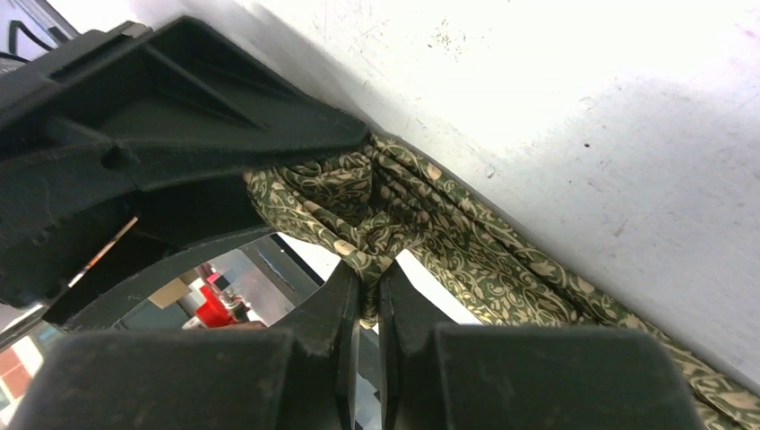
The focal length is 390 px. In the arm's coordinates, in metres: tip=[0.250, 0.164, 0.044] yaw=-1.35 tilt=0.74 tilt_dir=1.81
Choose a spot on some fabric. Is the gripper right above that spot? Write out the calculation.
Fabric: at (370, 203)
Where the gripper would land: (403, 230)
Offset right in the picture ≈ -0.018 m
Offset up in the picture ≈ 0.003 m
Picture right, in the arm's axes = (cos(yaw), sin(yaw)) = (cos(-1.35), sin(-1.35)) = (0.219, -0.976)
Picture up, in the arm's axes = (-sin(yaw), cos(yaw)) = (0.976, 0.219)
Move = offset right × picture right + offset up × picture up = -0.018 × (0.219, -0.976) + 0.003 × (0.976, 0.219) = (-0.001, 0.018) m
New position = tip + move = (0.250, 0.164) + (-0.001, 0.018) = (0.249, 0.182) m
Length of the move = √((-0.001)² + 0.018²) = 0.018 m
Lined up (within 0.02 m)? 0.018 < 0.02, so yes
